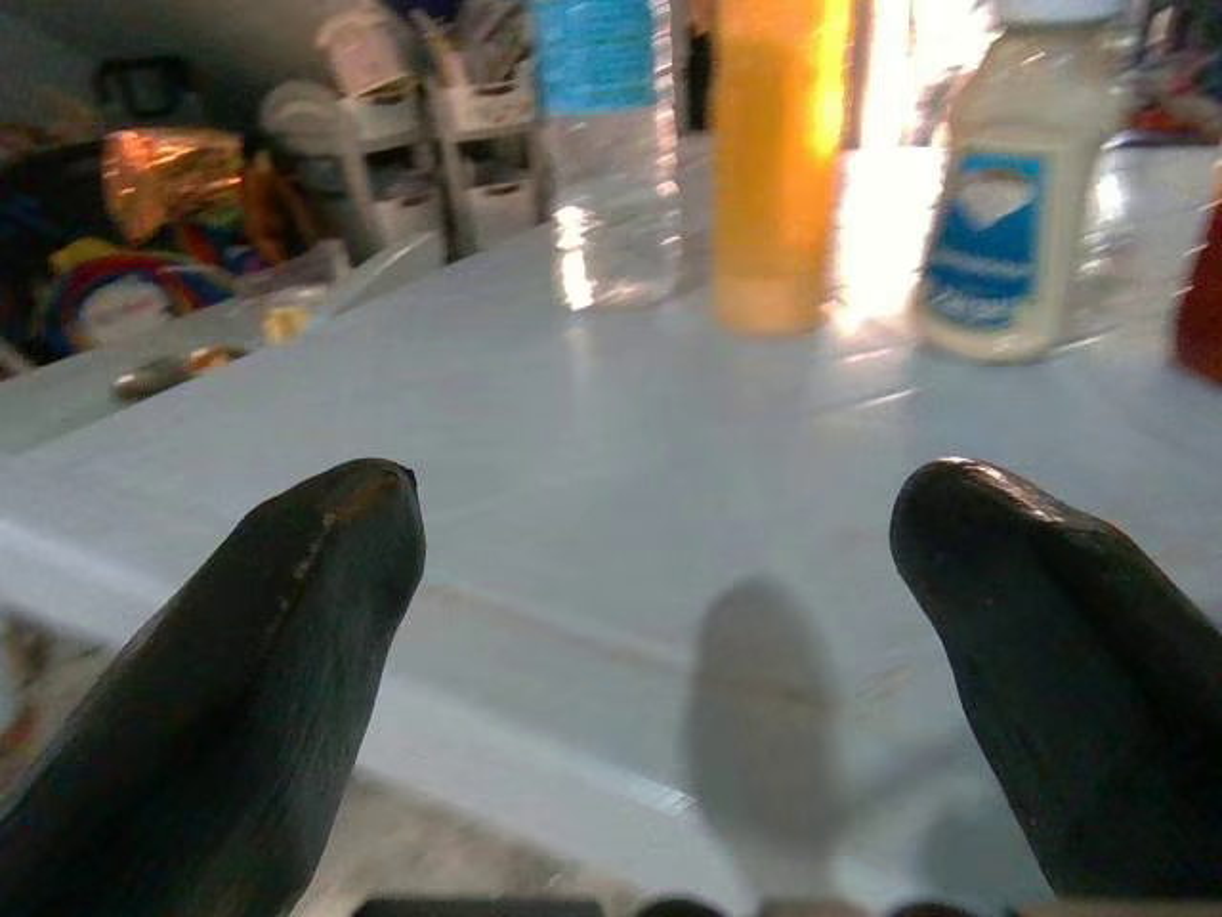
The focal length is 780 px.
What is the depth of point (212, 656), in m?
0.06
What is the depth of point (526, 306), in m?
0.42
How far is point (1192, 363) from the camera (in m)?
0.29
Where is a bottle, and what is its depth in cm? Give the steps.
Pixel: (1033, 119)
Opposite edges: (951, 153), (1088, 190)
Span in pixels = sqrt((1088 - 951)^2 + (190 - 153)^2) = 142 px
Real span: about 4.9 cm
Distance = focal length * real span / span in pixels = 780 * 4.9 / 142 = 26.9 cm
